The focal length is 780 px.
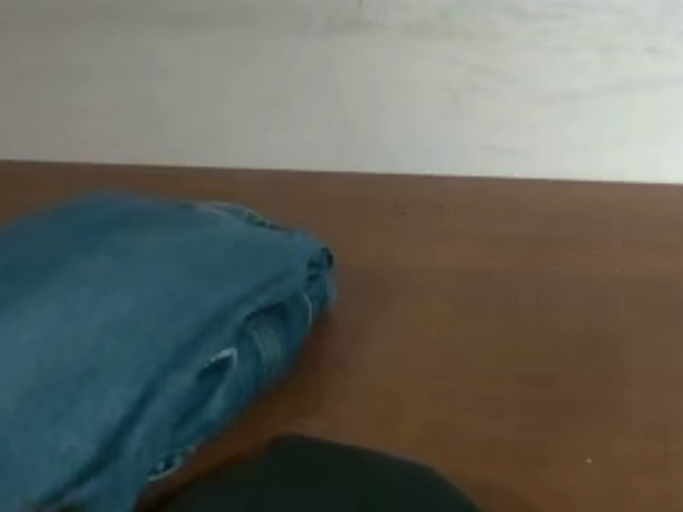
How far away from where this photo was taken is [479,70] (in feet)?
1.91

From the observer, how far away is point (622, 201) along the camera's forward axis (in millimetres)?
567

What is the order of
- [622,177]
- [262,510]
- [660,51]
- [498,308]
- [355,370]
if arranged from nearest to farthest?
[262,510] < [355,370] < [498,308] < [660,51] < [622,177]

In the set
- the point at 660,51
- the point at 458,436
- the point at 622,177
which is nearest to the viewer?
the point at 458,436

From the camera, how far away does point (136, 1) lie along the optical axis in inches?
24.75

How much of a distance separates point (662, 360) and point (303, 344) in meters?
0.20

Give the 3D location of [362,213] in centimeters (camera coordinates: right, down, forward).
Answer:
(1.8, -3.2, 58.4)

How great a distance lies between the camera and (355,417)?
37.9cm

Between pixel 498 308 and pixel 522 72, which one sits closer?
pixel 498 308

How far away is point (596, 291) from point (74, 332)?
28.7 centimetres

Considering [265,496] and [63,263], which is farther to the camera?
[63,263]

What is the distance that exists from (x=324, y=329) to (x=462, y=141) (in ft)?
0.78

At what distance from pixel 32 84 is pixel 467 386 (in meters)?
0.48

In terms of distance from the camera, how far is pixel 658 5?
52.4cm

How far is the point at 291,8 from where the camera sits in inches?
23.57

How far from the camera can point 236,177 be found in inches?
26.14

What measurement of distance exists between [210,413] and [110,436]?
0.05 metres

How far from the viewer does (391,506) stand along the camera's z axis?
0.28m

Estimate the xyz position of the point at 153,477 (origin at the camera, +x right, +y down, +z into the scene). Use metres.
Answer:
(-0.072, 0.087, 0.319)

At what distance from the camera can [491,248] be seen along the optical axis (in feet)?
1.70

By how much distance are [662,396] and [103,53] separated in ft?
1.67

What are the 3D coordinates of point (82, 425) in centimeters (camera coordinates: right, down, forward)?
(-9.3, 6.2, 30.1)

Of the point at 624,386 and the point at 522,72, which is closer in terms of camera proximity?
the point at 624,386
